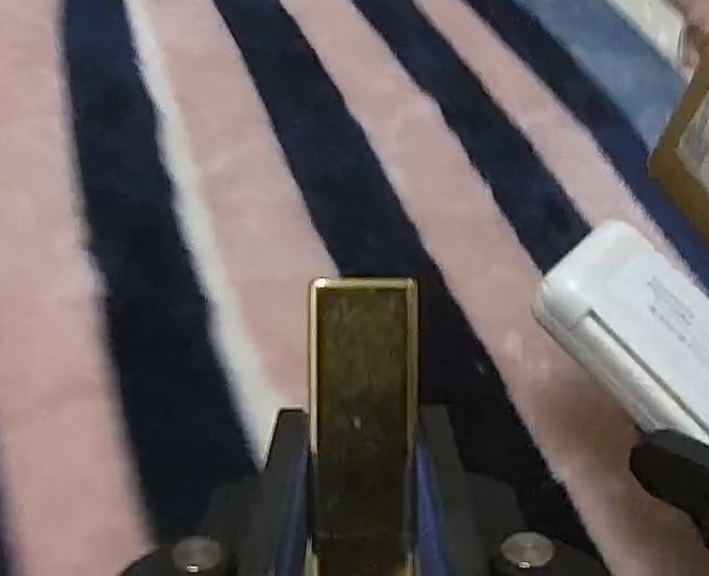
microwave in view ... No.
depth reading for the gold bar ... 0.11 meters.
